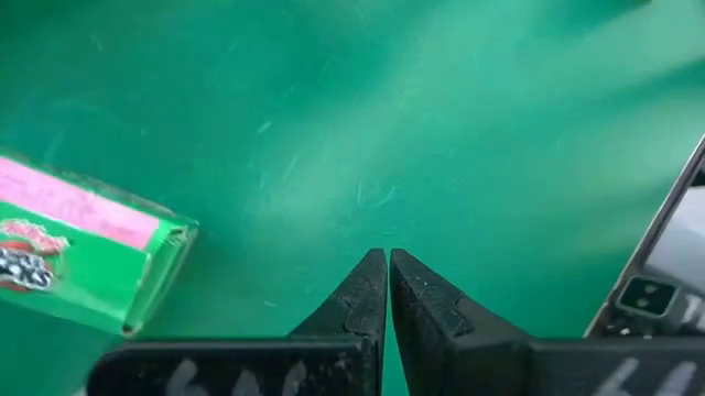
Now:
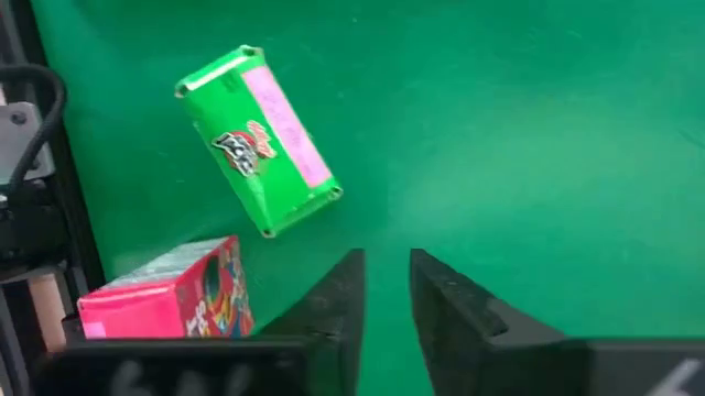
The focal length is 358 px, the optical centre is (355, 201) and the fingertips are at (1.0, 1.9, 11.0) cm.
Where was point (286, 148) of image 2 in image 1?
[77, 225]
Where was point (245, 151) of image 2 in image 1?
[22, 262]
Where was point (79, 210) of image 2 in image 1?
out of view
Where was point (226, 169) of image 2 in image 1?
[21, 299]
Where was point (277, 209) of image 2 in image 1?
[120, 297]
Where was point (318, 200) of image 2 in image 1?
[166, 255]
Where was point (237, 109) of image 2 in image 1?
out of view
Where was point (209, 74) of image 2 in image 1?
out of view
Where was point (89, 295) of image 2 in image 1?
out of view
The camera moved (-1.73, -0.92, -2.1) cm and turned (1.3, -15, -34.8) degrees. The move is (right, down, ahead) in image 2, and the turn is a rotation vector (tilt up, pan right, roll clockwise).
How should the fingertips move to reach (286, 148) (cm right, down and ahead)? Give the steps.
In image 1: (77, 225)
Lens distortion: small
With the camera's turn undone = (77, 225) rotated by (-1.3, 15, 34.8) degrees = (228, 114)
Shift in x = 228 - 286 = -58 px
Pixels from centre = 228 - 355 = -127 px
Depth = (focal length · move right - pixels from centre · move ahead) / shift = (358 · (-1.73) - (-127) · (-2.1)) / (-58) = (-619.34 - 266.7) / (-58) = -886.04 / (-58) = 15.3 cm
Right of the camera = (x - centre x) · depth / focal length = (286 - 355) · 15.3 / 358 = -2.9 cm
Down from the camera = (y - centre y) · depth / focal length = (148 - 201) · 15.3 / 358 = -2.3 cm
Offset = (right, down, depth) - fingertips = (-2.9, -2.3, 15.3) - (1.0, 1.9, 11.0) = (-3.9, -4.2, 4.3) cm
Would the fingertips close on that exact spot? no
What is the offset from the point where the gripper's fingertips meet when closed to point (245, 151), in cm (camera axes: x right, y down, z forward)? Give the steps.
In image 1: (22, 262)
Lens distortion: small
With the camera's turn undone = (22, 262) rotated by (-1.3, 15, 34.8) degrees = (179, 117)
Shift in x = 179 - 245 = -66 px
Pixels from centre = 179 - 355 = -176 px
Depth = (focal length · move right - pixels from centre · move ahead) / shift = (358 · (-1.73) - (-176) · (-2.1)) / (-66) = (-619.34 - 369.6) / (-66) = -988.94 / (-66) = 15.0 cm
Right of the camera = (x - centre x) · depth / focal length = (245 - 355) · 15.0 / 358 = -4.6 cm
Down from the camera = (y - centre y) · depth / focal length = (151 - 201) · 15.0 / 358 = -2.1 cm
Offset = (right, down, depth) - fingertips = (-4.6, -2.1, 15.0) - (1.0, 1.9, 11.0) = (-5.6, -4.0, 4.0) cm
Would the fingertips close on that exact spot? no
